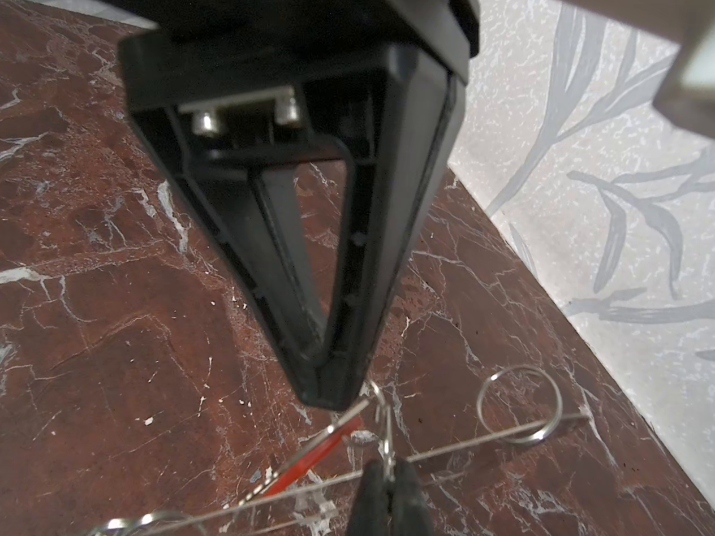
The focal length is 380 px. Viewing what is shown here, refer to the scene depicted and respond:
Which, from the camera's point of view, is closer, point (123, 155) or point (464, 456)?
point (464, 456)

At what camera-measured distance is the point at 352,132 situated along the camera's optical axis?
0.067 meters

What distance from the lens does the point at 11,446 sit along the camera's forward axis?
233mm

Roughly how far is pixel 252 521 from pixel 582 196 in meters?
0.559

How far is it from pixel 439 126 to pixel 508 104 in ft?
2.094

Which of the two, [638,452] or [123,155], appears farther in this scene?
[638,452]

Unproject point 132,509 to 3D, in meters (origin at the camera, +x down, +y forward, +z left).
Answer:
(0.132, 0.236, 0.130)

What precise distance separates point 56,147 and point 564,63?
637 millimetres

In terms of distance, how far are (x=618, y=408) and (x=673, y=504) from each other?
10.2 centimetres

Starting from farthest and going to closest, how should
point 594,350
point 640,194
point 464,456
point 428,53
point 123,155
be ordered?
point 594,350 → point 640,194 → point 123,155 → point 464,456 → point 428,53

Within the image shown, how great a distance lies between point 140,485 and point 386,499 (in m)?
0.228

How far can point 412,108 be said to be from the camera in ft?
0.206

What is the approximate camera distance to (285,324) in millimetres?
97

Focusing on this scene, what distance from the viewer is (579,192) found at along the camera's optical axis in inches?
21.63

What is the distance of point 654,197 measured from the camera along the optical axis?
47.5cm

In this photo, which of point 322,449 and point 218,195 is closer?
point 218,195

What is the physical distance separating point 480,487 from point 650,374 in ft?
1.125

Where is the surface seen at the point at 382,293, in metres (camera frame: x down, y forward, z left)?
(0.005, 0.086, -0.006)

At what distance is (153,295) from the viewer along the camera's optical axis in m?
0.319

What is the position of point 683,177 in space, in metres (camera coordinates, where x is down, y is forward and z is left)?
(-0.107, 0.449, -0.410)

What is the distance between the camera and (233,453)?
0.273 meters

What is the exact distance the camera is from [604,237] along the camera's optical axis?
529 mm

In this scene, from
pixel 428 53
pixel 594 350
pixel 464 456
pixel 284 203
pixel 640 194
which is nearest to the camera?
pixel 428 53
